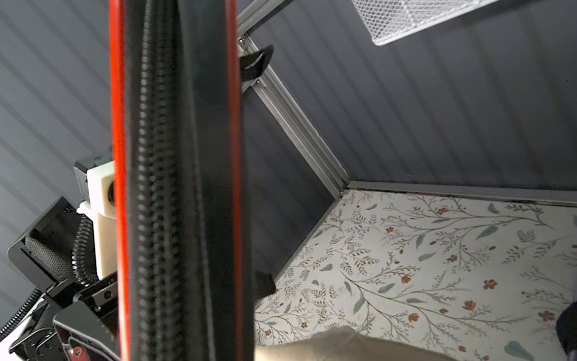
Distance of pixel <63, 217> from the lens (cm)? about 25.0 cm
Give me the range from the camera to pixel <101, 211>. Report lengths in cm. about 20.1 cm
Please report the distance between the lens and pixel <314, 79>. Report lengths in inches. about 31.3 in
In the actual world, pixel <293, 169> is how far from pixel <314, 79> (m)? about 0.237 m
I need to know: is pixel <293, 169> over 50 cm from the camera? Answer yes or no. yes
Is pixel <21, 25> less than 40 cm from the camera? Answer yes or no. no
